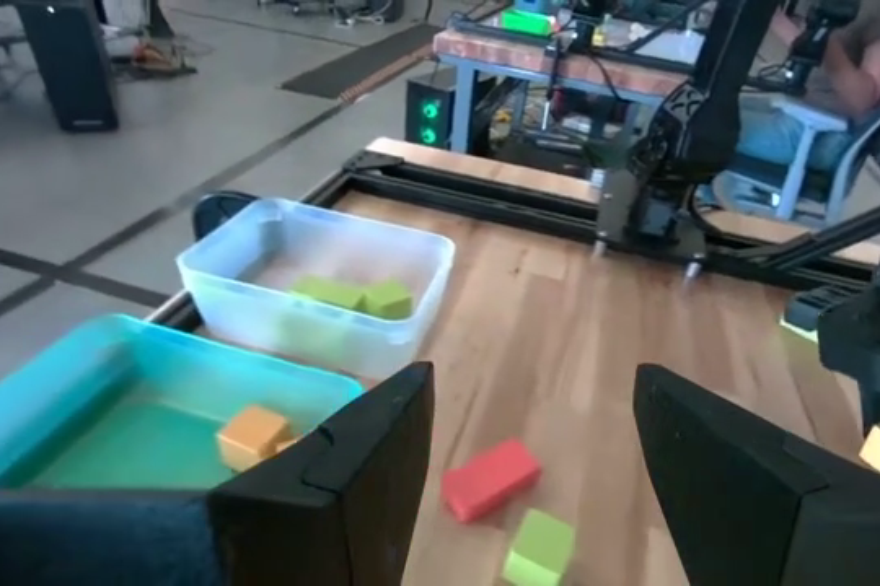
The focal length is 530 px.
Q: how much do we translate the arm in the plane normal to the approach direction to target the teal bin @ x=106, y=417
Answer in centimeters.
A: 26.7cm left / 13.6cm down.
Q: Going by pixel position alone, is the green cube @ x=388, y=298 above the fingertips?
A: Yes.
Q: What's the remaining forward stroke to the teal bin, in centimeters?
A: 19.8cm.
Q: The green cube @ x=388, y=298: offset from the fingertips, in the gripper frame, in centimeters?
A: 10.1cm left / 9.7cm down / 32.1cm forward.
